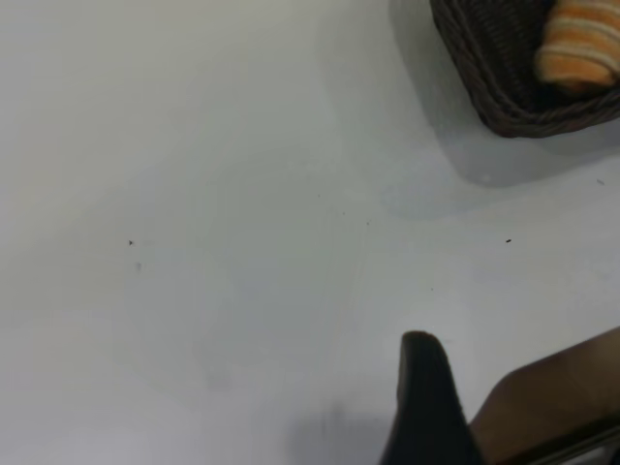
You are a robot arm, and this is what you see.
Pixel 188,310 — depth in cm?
47 centimetres
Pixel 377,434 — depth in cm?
44 centimetres
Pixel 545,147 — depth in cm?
47 centimetres
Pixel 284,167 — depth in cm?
49 centimetres
